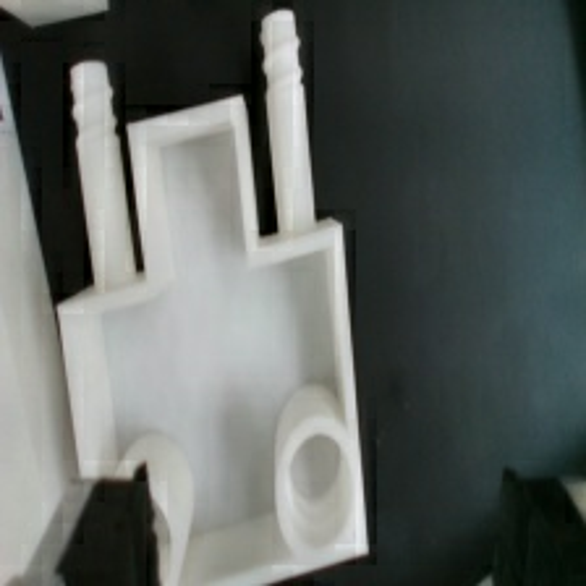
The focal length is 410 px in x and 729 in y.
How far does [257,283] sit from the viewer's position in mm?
173

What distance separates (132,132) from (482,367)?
154 millimetres

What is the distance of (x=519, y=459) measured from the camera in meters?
0.190

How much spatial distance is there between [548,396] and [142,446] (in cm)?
17.8

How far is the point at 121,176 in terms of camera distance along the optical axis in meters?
0.156

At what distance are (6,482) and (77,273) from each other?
50mm

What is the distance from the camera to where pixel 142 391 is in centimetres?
17.3

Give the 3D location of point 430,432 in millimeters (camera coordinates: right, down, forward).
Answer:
(60, 37, 186)

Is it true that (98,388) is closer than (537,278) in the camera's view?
Yes

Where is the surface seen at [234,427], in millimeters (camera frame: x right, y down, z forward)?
(-27, 34, 177)

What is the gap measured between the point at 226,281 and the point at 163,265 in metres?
0.027

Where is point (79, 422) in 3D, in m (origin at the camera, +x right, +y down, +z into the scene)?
(-0.077, 0.027, 0.146)

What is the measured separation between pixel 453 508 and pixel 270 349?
0.094m

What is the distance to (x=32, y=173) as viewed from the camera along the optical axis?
16.6cm

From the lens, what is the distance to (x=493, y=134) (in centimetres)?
17.8

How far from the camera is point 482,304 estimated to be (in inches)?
7.22

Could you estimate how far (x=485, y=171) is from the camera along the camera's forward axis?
0.179 m

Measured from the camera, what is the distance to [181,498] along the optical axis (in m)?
0.161

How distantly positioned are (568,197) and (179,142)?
16.8 centimetres
